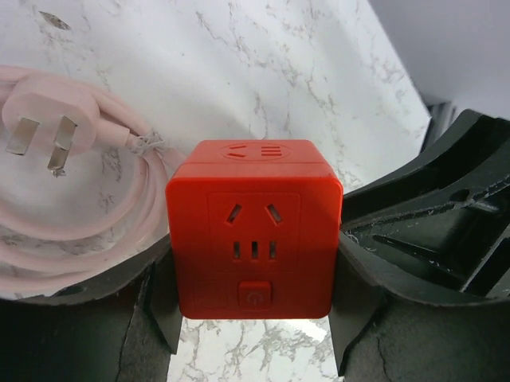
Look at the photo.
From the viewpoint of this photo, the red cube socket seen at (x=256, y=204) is 10.3 cm away.
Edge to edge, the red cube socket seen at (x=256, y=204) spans 5.7 cm.
